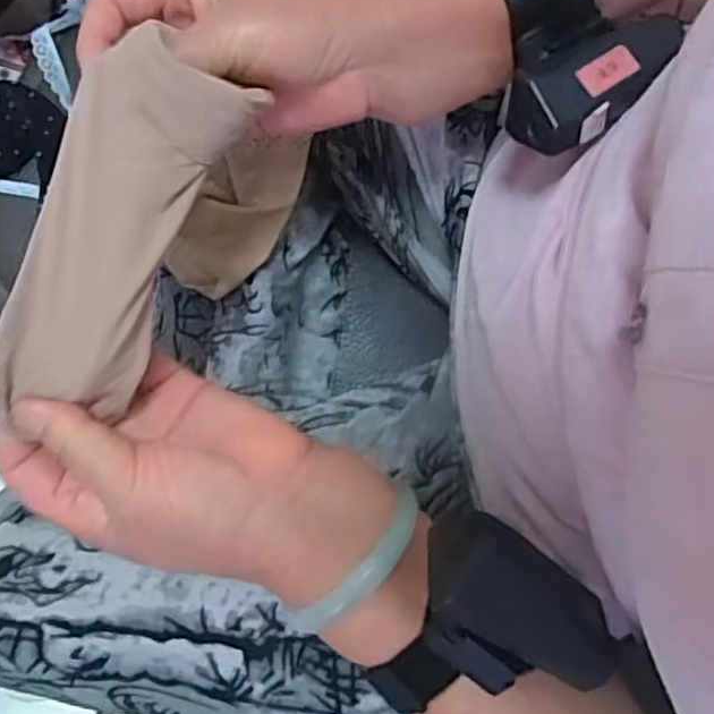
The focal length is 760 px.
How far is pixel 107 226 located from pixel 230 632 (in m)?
0.189

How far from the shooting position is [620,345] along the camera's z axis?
0.826 feet

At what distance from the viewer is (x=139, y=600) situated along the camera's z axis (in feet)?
1.171

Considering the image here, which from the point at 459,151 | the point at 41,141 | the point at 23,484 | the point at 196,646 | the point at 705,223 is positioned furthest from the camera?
the point at 41,141

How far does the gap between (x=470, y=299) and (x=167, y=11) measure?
0.185m

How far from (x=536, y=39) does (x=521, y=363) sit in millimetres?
129

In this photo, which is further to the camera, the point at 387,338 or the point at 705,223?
the point at 387,338

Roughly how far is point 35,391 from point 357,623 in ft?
0.502

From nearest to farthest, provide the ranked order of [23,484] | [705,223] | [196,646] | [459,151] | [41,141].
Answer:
1. [705,223]
2. [23,484]
3. [196,646]
4. [459,151]
5. [41,141]

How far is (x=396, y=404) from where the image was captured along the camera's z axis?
40.8 cm

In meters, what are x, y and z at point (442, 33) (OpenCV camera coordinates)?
(0.034, -0.129, 0.293)

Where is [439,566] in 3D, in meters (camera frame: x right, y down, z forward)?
(0.026, 0.069, 0.269)

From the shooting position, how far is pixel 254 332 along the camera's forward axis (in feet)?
1.402

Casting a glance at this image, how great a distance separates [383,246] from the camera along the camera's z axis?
0.456m

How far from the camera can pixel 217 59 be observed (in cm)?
28.0

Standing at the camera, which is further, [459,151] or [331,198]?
[331,198]

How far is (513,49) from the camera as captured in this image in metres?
0.300

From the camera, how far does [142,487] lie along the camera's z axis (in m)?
0.287

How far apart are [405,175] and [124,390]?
19.9cm

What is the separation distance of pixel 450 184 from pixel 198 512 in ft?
0.708

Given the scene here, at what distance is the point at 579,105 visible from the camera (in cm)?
28.6

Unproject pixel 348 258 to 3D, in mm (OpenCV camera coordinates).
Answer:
(-7, -64, 482)

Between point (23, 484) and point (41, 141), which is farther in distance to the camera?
point (41, 141)
